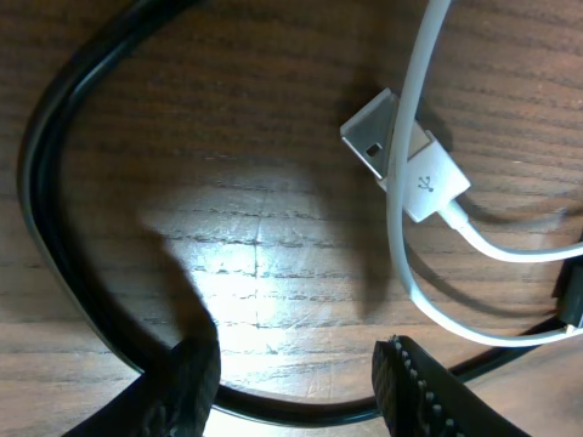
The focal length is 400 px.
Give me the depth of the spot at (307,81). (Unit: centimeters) 6.8 cm.
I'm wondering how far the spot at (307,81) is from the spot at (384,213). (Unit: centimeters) 3.4 cm.
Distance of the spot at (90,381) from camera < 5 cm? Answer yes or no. No.
